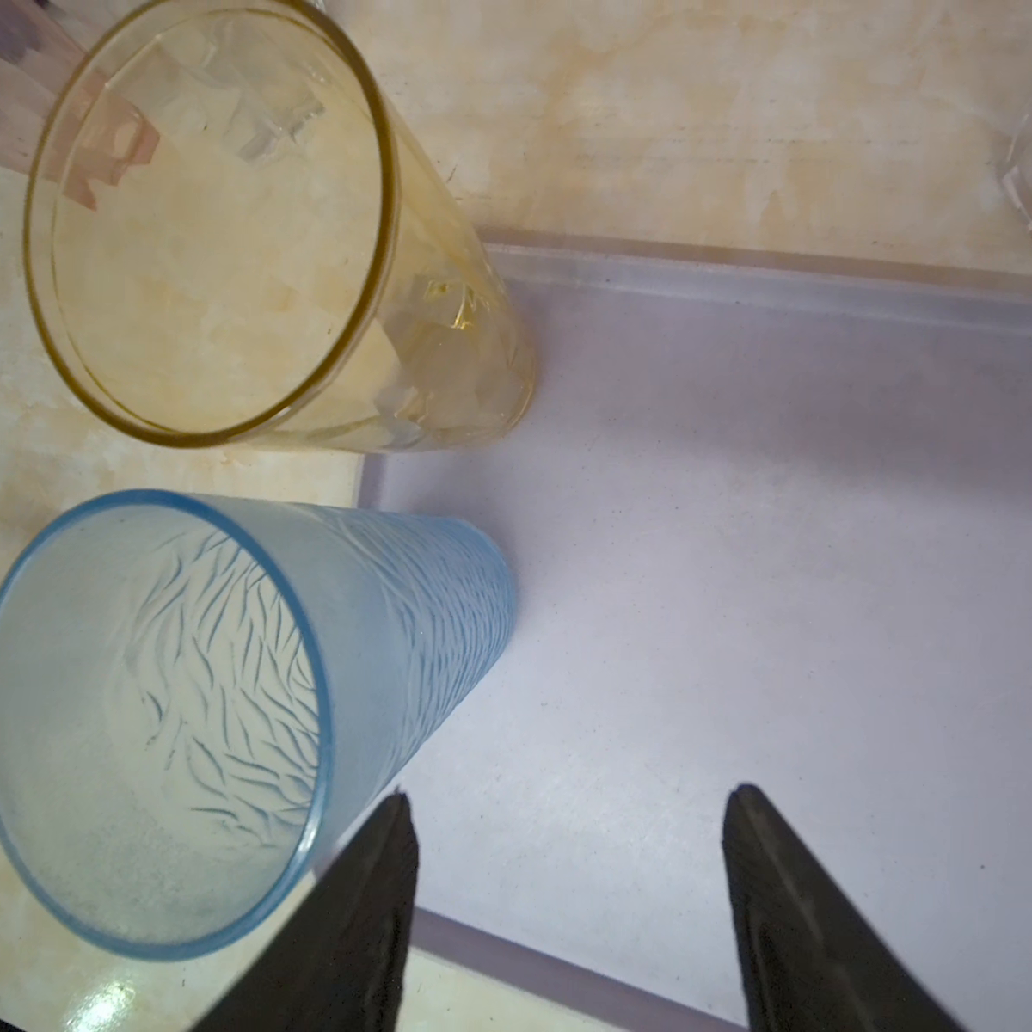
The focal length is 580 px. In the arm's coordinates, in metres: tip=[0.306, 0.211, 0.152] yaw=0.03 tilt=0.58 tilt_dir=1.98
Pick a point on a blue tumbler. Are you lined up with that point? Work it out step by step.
Blue tumbler: pixel (232, 715)
Going straight down, the gripper lands at: (644, 652)
Gap right in the image ≈ -0.110 m
Gap up in the image ≈ -0.006 m
Image right, in the arm's axes = (cos(yaw), sin(yaw)) = (cos(0.03), sin(0.03)) = (1.000, 0.030)
Image up, in the arm's axes = (-sin(yaw), cos(yaw)) = (-0.030, 1.000)
Move = gap right · image right + gap up · image up = -0.110 · (1.000, 0.030) + (-0.006) · (-0.030, 1.000) = (-0.110, -0.009) m
New position = tip + move = (0.306, 0.211) + (-0.110, -0.009) = (0.196, 0.202) m
Length of the move = √((-0.110)² + (-0.009)²) = 0.110 m
Lined up (within 0.02 m)? 0.110 ≥ 0.02, so no
